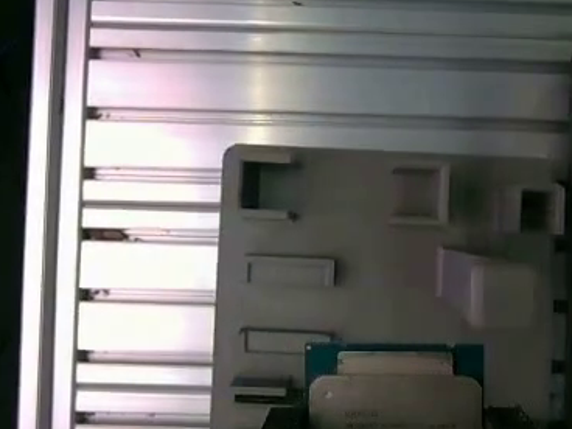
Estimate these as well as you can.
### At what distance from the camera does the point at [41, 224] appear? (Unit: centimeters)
about 41.8 cm

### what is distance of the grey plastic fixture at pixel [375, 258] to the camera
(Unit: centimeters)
about 39.2 cm

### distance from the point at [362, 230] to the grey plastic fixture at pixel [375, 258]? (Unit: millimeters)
about 20 mm

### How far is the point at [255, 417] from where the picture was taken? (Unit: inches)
about 15.5 in

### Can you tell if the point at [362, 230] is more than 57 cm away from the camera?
no

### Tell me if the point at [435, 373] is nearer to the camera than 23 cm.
yes

